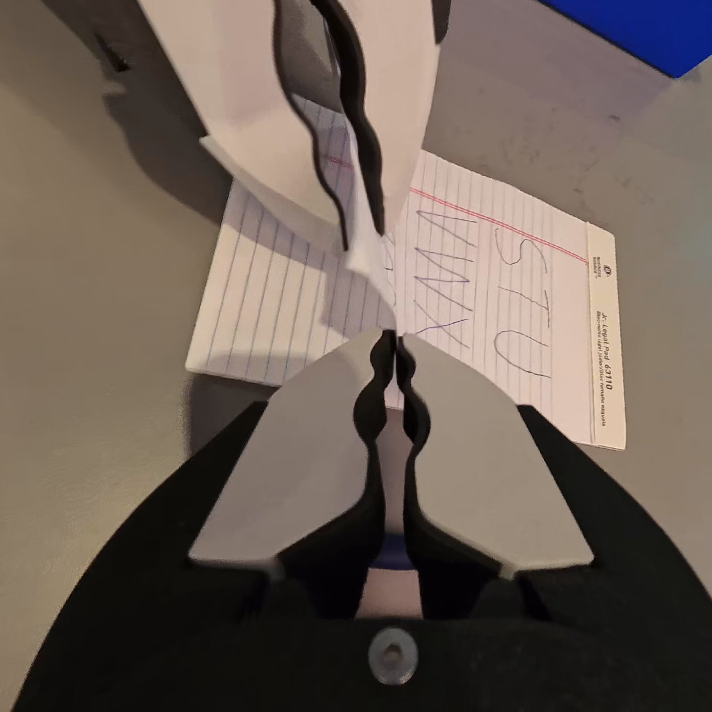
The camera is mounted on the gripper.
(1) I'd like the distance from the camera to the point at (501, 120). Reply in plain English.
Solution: The point at (501, 120) is at a depth of 23.0 cm.
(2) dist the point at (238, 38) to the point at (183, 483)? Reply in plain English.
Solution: Measured in 3D, the distance from the point at (238, 38) to the point at (183, 483) is 9.6 cm.
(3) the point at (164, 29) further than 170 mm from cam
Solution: No.
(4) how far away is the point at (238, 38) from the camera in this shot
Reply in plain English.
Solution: The distance between the lens and the point at (238, 38) is 9.7 cm.
